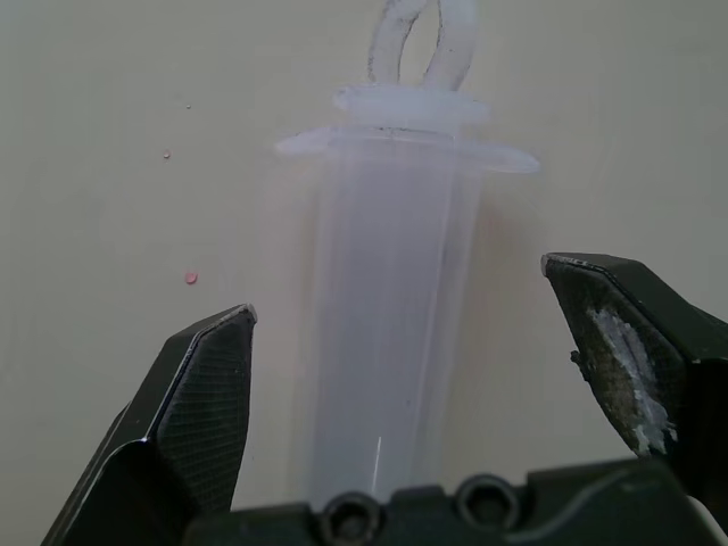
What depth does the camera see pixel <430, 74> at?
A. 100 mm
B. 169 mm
A
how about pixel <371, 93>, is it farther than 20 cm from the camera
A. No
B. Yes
A
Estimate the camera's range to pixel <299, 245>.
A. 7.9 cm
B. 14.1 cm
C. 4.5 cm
B
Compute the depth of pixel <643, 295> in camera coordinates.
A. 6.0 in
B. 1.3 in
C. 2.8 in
C
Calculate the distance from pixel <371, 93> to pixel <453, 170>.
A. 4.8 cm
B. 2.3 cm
B
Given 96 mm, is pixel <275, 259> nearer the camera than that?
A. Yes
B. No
B
